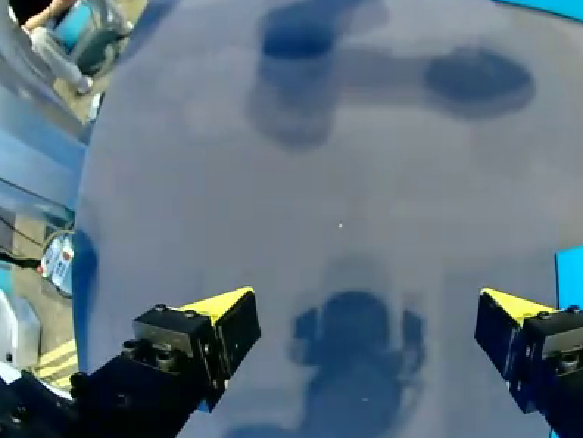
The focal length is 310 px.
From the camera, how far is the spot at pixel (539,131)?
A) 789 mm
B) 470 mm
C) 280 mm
C
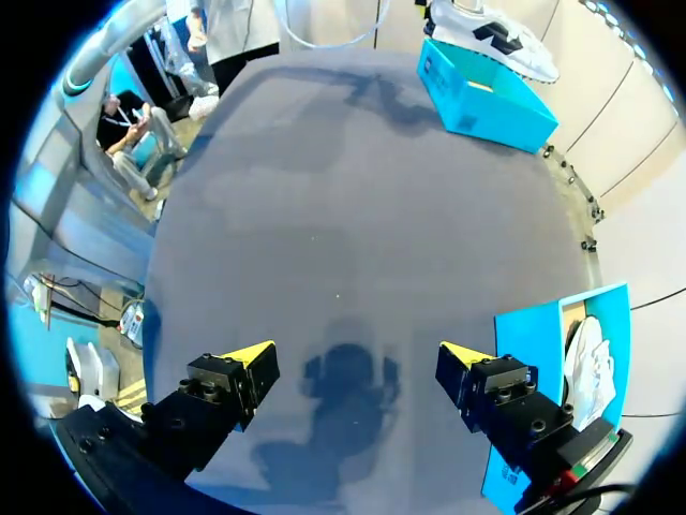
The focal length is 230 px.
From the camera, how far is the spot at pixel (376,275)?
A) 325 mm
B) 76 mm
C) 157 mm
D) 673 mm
A
